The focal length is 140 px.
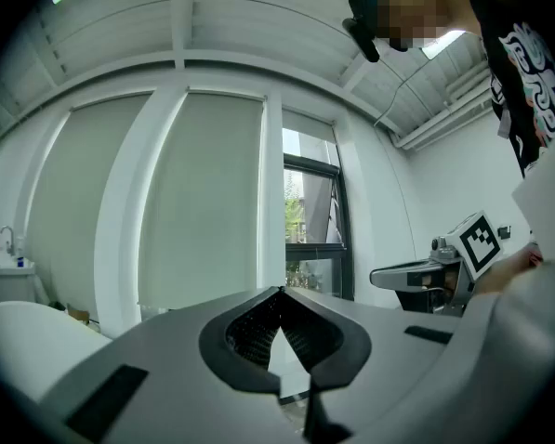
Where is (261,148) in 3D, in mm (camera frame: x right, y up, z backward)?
(-134, 622, -1091)

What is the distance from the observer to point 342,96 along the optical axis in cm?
123.5

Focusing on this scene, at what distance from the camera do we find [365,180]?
3.921ft

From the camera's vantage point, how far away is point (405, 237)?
128.0cm

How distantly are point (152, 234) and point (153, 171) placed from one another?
0.48 meters

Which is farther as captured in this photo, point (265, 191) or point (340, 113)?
point (340, 113)

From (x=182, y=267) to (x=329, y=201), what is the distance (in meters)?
1.51

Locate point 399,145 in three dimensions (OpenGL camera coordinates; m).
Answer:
(1.909, 1.205, -1.606)

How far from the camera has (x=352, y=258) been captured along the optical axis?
126.9cm

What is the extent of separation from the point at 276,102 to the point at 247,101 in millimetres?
362

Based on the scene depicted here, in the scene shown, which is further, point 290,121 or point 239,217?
point 290,121

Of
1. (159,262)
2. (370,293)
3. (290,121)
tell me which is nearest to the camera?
(159,262)

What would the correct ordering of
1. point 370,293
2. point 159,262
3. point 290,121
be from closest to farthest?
1. point 159,262
2. point 370,293
3. point 290,121

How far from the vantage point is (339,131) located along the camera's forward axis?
1442mm

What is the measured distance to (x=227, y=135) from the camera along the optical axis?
104.4 centimetres

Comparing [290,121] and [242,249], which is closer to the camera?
[242,249]

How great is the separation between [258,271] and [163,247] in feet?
2.21

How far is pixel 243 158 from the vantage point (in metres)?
1.06

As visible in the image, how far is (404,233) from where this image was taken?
50.59 inches

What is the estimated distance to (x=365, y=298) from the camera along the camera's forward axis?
106.9 centimetres

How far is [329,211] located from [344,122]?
1.11 metres

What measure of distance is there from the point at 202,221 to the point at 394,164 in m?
2.33

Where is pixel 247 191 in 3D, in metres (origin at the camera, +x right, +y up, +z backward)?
(-0.224, 0.227, -1.027)
